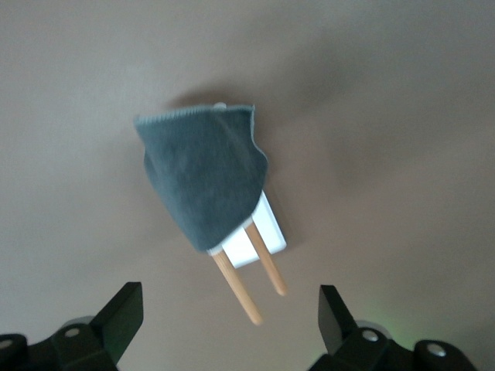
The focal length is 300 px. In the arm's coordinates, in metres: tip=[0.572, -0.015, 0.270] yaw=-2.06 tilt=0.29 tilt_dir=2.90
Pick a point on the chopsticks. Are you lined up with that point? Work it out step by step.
Chopsticks: pixel (236, 287)
Going straight down, the gripper lands at: (228, 194)
Error right in the image ≈ 0.005 m
Error up in the image ≈ -0.111 m
Image right, in the arm's axes = (cos(yaw), sin(yaw)) = (cos(-2.06), sin(-2.06)) = (-0.470, -0.883)
Image up, in the arm's axes = (-sin(yaw), cos(yaw)) = (0.883, -0.470)
Move = error right · image right + error up · image up = 0.005 · (-0.470, -0.883) + (-0.111) · (0.883, -0.470) = (-0.100, 0.048) m
Target = tip + move = (0.572, -0.015) + (-0.100, 0.048) = (0.472, 0.033) m
Distance to move = √((-0.100)² + 0.048²) = 0.111 m
Lined up (within 0.02 m)? 0.111 ≥ 0.02, so no
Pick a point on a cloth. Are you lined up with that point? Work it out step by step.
Cloth: pixel (203, 173)
Going straight down, the gripper lands at: (228, 194)
Error right in the image ≈ -0.023 m
Error up in the image ≈ 0.026 m
Image right, in the arm's axes = (cos(yaw), sin(yaw)) = (cos(-2.06), sin(-2.06)) = (-0.470, -0.883)
Image up, in the arm's axes = (-sin(yaw), cos(yaw)) = (0.883, -0.470)
Move = error right · image right + error up · image up = -0.023 · (-0.470, -0.883) + 0.026 · (0.883, -0.470) = (0.034, 0.008) m
Target = tip + move = (0.572, -0.015) + (0.034, 0.008) = (0.606, -0.007) m
Distance to move = √(0.034² + 0.008²) = 0.035 m
Lined up (within 0.02 m)? 0.035 ≥ 0.02, so no
